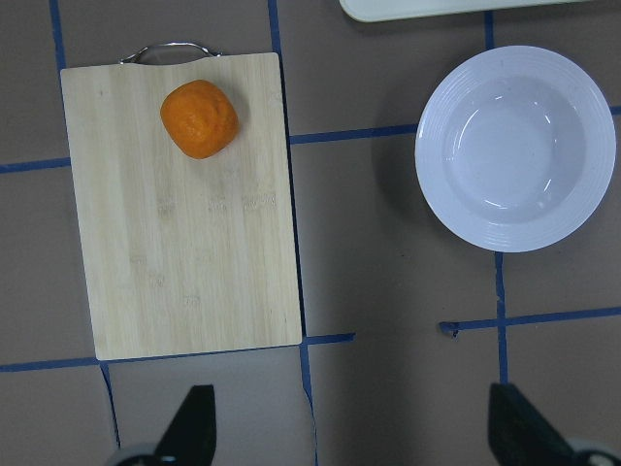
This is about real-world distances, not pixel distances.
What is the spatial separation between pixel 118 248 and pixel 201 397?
42.2 centimetres

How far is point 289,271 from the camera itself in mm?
520

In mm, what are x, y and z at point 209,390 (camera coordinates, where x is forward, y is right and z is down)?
(140, -32, 49)

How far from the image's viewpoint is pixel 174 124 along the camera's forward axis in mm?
432

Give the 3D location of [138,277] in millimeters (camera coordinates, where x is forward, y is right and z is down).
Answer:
(516, -200, 48)

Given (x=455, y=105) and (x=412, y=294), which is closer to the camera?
(x=455, y=105)

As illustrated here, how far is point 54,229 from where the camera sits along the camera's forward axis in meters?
0.519

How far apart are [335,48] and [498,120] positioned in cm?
20.2

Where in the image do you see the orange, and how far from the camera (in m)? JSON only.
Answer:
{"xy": [198, 118], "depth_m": 0.428}

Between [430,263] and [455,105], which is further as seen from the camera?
[430,263]

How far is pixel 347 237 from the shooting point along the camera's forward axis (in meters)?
0.527

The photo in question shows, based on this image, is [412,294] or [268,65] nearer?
[268,65]

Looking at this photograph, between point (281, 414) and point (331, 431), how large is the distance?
0.212 ft

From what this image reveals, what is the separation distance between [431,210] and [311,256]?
0.150 metres

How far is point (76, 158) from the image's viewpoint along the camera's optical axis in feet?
1.645

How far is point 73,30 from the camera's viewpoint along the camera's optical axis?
497mm

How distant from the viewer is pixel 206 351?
0.527 meters

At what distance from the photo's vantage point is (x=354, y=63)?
0.507 meters
